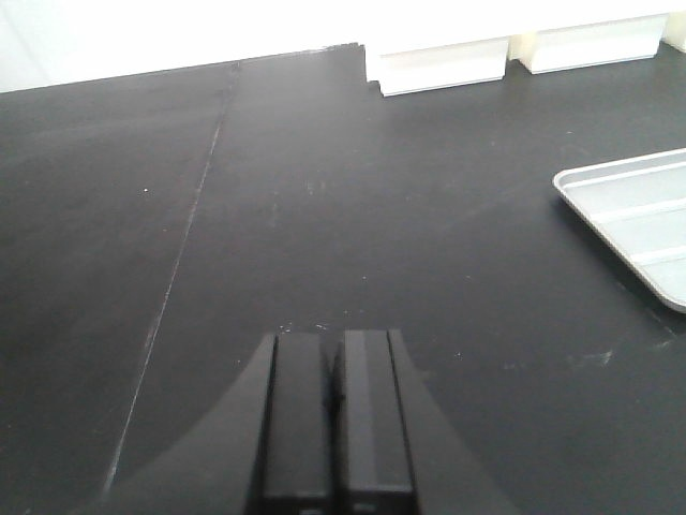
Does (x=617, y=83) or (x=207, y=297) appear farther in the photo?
(x=617, y=83)

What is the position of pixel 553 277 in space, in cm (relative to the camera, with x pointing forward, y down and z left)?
(31.9, 2.5, -13.3)

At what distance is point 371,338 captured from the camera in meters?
0.108

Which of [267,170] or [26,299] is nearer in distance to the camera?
[26,299]

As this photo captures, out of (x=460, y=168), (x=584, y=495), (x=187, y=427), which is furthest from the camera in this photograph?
(x=460, y=168)

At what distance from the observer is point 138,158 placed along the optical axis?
53.4 cm

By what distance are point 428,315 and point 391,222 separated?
0.321ft

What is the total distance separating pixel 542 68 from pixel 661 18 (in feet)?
0.380

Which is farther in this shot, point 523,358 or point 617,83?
point 617,83

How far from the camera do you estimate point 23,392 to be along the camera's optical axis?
302mm

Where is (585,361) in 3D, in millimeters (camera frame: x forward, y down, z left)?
(268, 63, -127)

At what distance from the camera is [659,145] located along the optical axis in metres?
0.421

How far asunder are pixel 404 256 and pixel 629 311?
0.434ft

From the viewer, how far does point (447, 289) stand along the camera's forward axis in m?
0.323

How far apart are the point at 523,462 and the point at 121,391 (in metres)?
0.209

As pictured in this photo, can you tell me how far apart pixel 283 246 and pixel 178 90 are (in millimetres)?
395

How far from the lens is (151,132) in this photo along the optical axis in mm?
586

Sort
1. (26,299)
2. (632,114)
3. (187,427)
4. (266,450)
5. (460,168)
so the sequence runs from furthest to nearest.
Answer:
(632,114), (460,168), (26,299), (187,427), (266,450)

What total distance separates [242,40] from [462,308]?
571 mm

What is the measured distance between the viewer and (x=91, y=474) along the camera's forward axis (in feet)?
0.834

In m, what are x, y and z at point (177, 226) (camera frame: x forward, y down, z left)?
(0.422, -0.007, 0.123)

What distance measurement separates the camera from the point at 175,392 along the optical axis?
0.288m

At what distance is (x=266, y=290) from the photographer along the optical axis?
34.5 centimetres
